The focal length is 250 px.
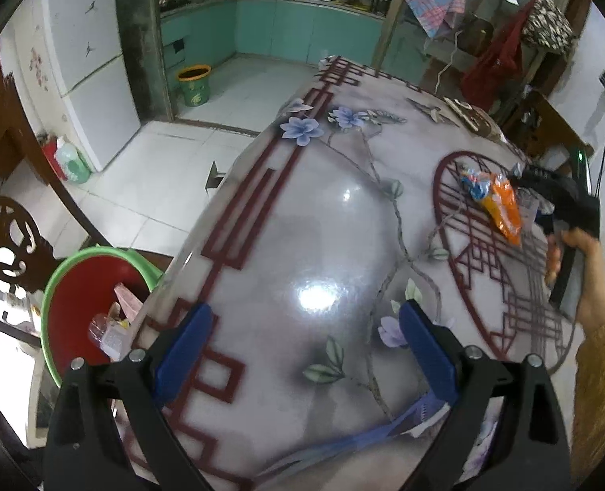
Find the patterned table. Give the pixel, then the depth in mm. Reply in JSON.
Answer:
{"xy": [308, 232], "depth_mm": 234}

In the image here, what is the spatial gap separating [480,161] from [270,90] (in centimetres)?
182.9

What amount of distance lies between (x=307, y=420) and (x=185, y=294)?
0.472 ft

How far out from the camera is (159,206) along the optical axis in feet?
3.529

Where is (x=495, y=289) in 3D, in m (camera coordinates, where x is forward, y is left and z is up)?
(0.233, -0.239, -0.058)

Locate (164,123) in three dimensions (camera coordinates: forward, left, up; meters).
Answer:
(1.369, 0.975, 0.842)

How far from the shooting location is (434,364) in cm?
7.7

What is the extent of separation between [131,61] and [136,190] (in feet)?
3.099

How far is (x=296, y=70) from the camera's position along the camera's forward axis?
6.375 ft

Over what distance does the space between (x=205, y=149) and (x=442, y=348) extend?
1.483 m

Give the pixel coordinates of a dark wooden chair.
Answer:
(13, 239)

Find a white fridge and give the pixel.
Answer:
(93, 68)

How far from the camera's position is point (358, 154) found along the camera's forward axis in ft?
0.987

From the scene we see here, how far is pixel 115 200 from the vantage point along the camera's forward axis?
105.4 centimetres

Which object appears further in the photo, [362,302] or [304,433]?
[362,302]

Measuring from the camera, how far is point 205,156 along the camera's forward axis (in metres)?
1.260

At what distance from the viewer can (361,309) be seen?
205 millimetres

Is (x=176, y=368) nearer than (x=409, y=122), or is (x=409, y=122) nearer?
(x=176, y=368)

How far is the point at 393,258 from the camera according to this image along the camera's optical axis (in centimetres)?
23.4

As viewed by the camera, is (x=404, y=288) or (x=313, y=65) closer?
(x=404, y=288)
